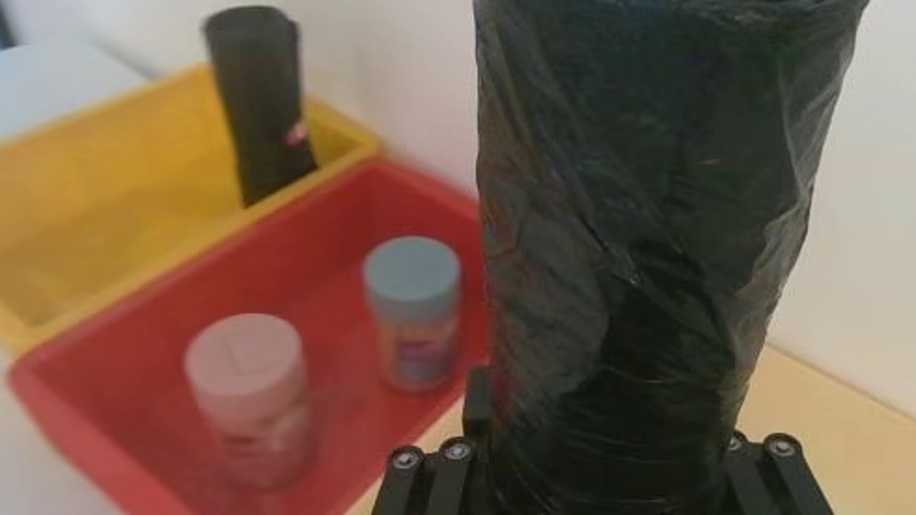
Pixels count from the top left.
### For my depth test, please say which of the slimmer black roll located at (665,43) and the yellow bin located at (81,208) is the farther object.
the yellow bin

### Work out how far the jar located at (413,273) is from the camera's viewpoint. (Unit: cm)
38.1 cm

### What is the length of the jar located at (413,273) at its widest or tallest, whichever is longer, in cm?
8.8 cm

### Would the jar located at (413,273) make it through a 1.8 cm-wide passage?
no

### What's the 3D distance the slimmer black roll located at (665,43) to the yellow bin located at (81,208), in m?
0.545 m

